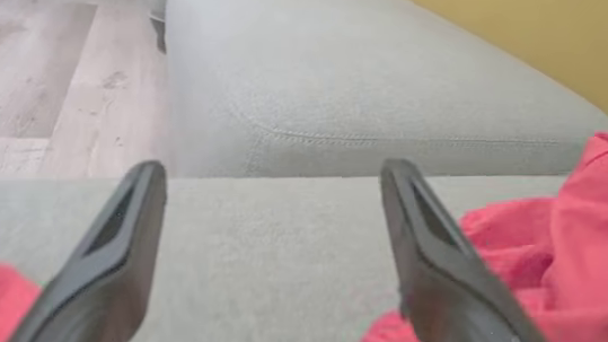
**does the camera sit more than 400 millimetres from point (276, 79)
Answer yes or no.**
yes

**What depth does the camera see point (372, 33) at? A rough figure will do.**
849 millimetres

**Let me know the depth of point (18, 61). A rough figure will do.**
1473 millimetres

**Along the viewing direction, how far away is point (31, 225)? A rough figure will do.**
316 millimetres

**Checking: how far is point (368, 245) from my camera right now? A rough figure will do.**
340 millimetres

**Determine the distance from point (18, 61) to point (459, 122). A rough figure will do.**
1301 millimetres

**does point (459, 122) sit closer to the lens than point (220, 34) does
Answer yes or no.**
yes

